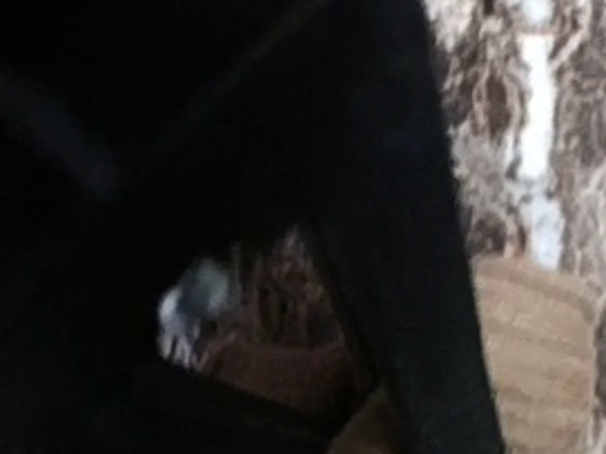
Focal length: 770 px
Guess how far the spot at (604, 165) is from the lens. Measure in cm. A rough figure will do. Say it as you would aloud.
eleven centimetres
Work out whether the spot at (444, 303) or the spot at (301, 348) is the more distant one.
the spot at (301, 348)
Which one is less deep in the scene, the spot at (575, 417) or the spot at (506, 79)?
the spot at (575, 417)
